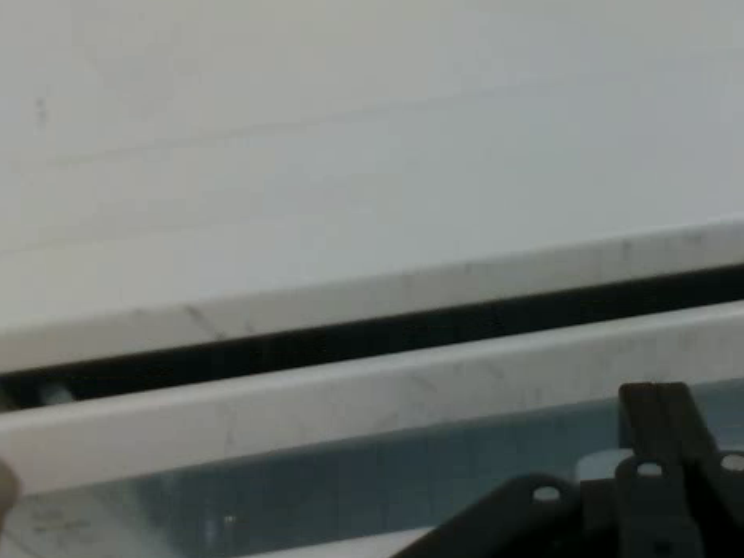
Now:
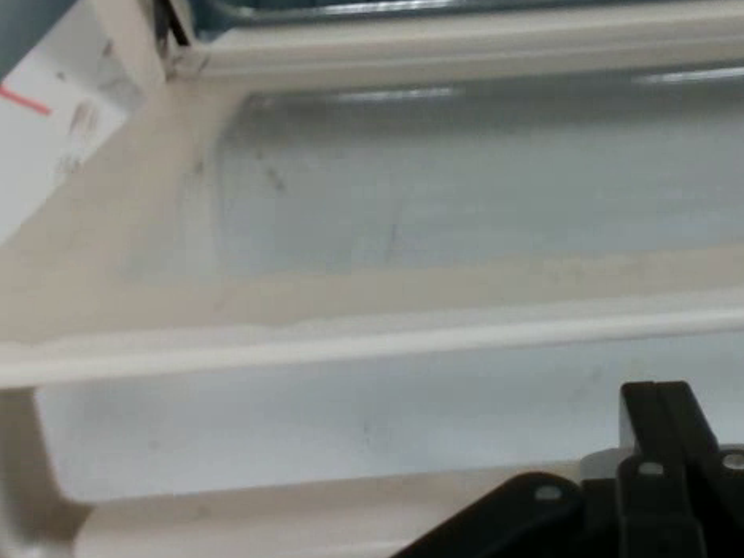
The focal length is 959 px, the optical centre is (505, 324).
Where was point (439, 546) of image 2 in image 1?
on the gripper
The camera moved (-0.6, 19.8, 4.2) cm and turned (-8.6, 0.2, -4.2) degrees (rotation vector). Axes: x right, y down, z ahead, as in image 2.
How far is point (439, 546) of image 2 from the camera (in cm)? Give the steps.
Same point in image 1: it moves with the camera, so can't triangulate
Depth ≈ 12.5 cm
